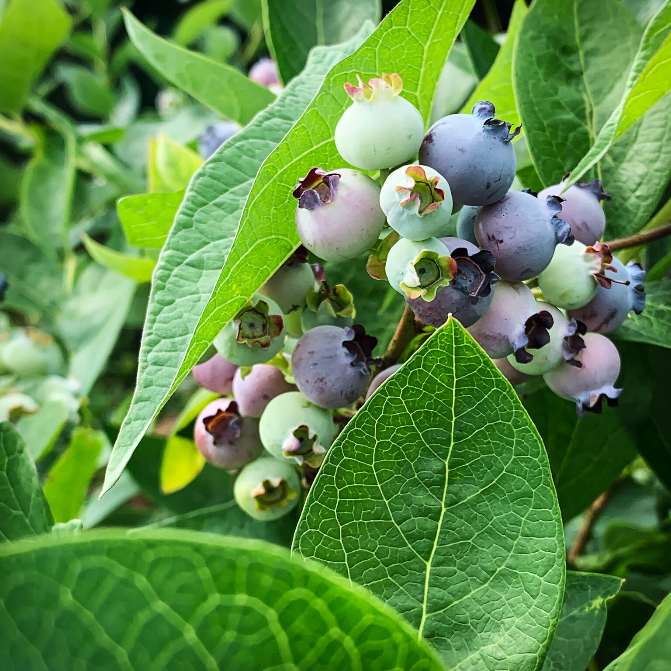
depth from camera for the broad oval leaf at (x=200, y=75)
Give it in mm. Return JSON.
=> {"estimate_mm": 200}
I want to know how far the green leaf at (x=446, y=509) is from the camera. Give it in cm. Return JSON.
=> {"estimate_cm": 12.5}
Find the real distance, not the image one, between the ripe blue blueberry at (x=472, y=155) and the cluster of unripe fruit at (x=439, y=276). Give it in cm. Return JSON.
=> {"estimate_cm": 1.8}
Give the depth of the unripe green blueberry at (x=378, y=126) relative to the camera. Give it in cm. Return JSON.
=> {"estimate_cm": 13.0}
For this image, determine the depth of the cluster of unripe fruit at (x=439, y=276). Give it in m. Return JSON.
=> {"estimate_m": 0.129}
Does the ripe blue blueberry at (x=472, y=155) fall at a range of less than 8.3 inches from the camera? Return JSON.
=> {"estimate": true}
